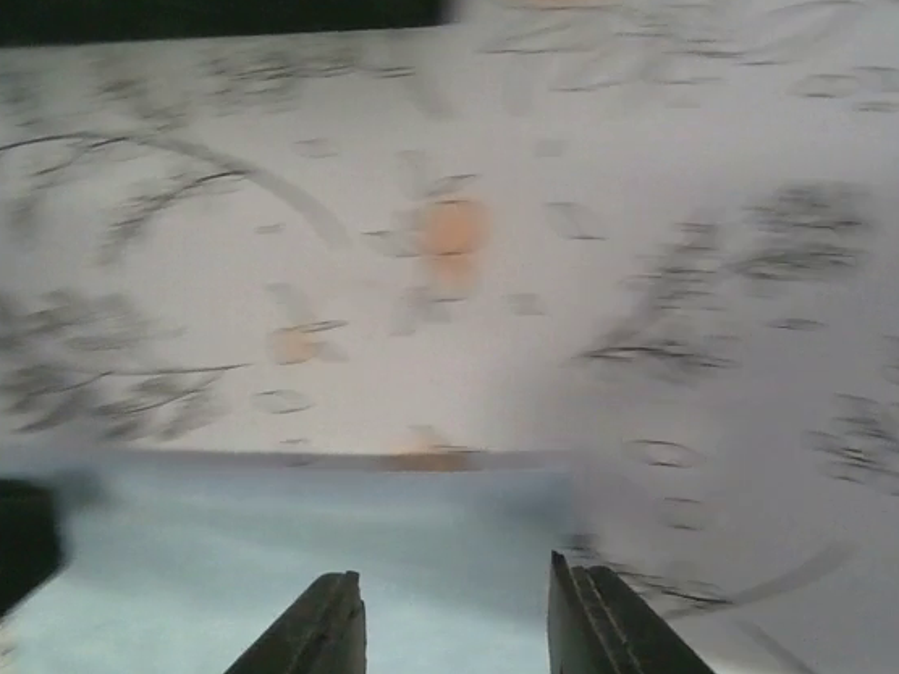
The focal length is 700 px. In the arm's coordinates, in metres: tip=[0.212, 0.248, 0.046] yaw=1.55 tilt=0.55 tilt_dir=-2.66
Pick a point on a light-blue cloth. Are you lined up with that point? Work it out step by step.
Light-blue cloth: at (204, 542)
Going straight down, the gripper lands at: (533, 547)
Gap right in the picture ≈ -0.076 m
Gap up in the picture ≈ -0.004 m
Picture right, in the arm's axes = (cos(yaw), sin(yaw)) = (cos(1.55), sin(1.55)) = (0.021, 1.000)
Picture up, in the arm's axes = (-sin(yaw), cos(yaw)) = (-1.000, 0.021)
Move = gap right × picture right + gap up × picture up = -0.076 × (0.021, 1.000) + (-0.004) × (-1.000, 0.021) = (0.002, -0.076) m
Target = tip + move = (0.212, 0.248) + (0.002, -0.076) = (0.214, 0.172) m
Length of the move = √(0.002² + (-0.076)²) = 0.076 m
Lined up (within 0.02 m)? 0.076 ≥ 0.02, so no
